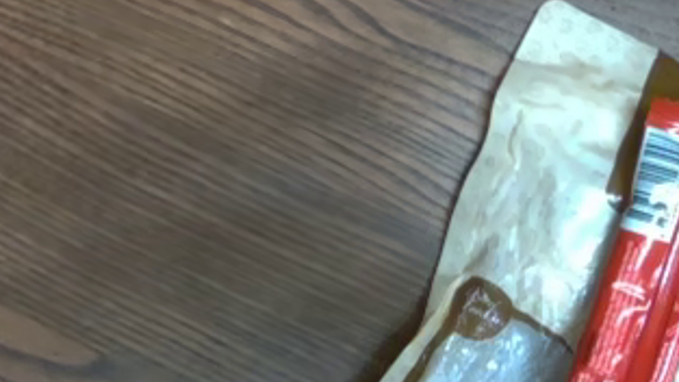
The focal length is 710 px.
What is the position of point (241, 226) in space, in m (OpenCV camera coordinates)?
(-0.036, 0.013, 0.261)

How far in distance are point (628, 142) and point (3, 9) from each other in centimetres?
23.2

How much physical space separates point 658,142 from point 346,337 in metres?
0.13

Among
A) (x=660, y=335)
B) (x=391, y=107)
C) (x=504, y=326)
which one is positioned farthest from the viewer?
(x=391, y=107)

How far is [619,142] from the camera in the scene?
9.04 inches

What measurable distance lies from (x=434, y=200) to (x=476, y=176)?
0.02 meters

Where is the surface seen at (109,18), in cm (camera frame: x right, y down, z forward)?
(-8.6, -6.5, 26.5)

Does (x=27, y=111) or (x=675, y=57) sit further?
(x=27, y=111)

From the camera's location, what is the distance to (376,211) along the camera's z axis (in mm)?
256

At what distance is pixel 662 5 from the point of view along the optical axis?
246 mm

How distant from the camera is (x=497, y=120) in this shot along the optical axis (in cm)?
24.7

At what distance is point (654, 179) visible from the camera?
21.2 centimetres

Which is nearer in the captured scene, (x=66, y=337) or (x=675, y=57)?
(x=675, y=57)

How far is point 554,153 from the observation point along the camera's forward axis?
23.2 centimetres

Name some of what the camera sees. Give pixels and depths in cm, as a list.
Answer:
- red stick pack (638, 348): 21.0 cm
- brown-and-cream pouch (530, 194): 23.5 cm

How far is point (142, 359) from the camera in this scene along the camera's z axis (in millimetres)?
266

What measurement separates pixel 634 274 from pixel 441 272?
0.07 m

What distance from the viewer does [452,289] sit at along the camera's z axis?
0.25 meters
